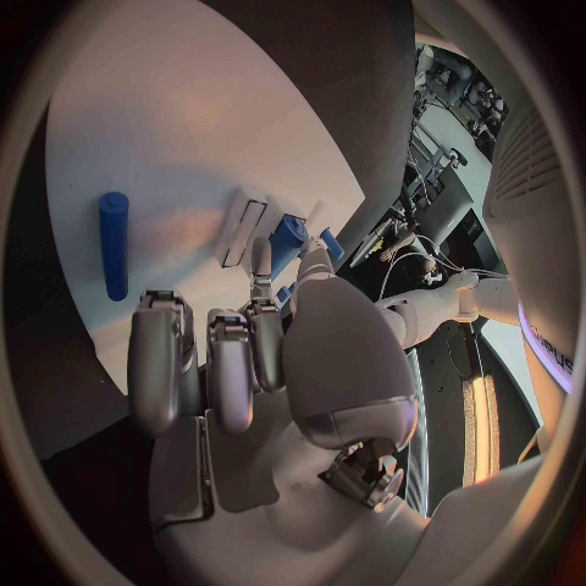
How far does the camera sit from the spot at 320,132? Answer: 10.9cm
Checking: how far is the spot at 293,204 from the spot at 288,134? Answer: 6.5cm
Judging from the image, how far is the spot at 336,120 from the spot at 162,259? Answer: 16.3cm
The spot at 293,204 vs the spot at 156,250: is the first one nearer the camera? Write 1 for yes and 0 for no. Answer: 0
